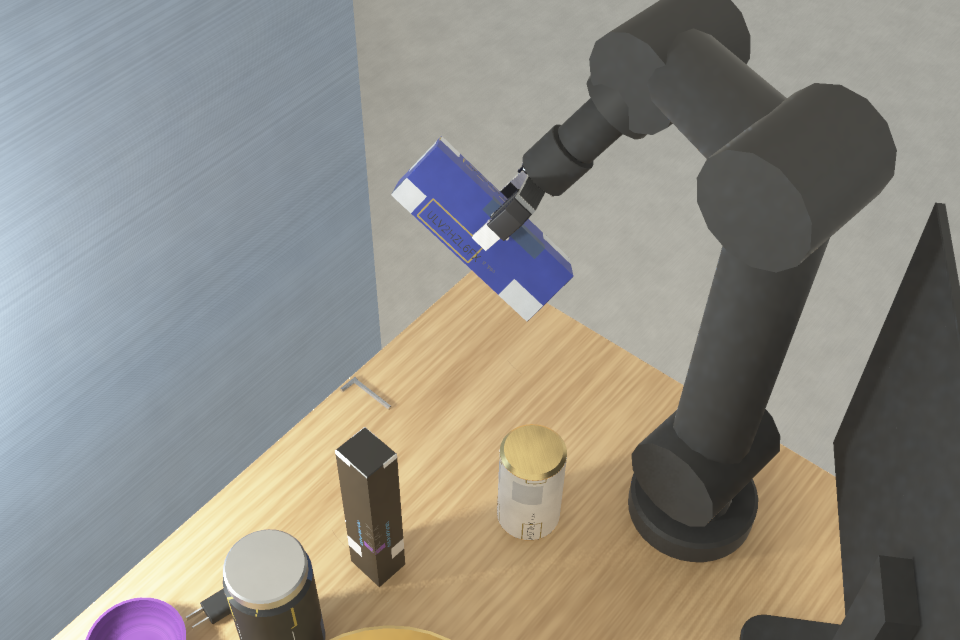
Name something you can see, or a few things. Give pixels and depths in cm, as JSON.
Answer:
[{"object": "can", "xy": [531, 481], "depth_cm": 111.2}, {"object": "hex key", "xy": [366, 390], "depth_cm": 132.0}]

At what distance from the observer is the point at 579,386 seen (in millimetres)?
1333

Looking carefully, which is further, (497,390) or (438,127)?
(438,127)

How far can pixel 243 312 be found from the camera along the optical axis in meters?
1.463

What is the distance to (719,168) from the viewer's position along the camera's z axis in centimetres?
83.6

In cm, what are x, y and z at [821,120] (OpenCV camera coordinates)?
(24.4, -14.3, 82.7)

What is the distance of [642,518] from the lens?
3.882 ft

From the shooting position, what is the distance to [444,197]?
1.161 metres

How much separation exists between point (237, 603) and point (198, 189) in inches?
19.22

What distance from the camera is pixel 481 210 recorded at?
3.817ft

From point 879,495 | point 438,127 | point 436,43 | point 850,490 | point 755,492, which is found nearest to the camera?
point 879,495

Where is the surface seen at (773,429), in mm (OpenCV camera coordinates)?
(287, 107, 1131)

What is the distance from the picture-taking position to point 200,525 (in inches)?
47.56

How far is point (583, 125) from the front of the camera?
109.5 centimetres

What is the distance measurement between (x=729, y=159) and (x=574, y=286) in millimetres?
1505

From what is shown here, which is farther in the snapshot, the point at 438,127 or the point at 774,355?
the point at 438,127

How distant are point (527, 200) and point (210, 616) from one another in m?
0.507

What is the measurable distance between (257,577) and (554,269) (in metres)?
0.423
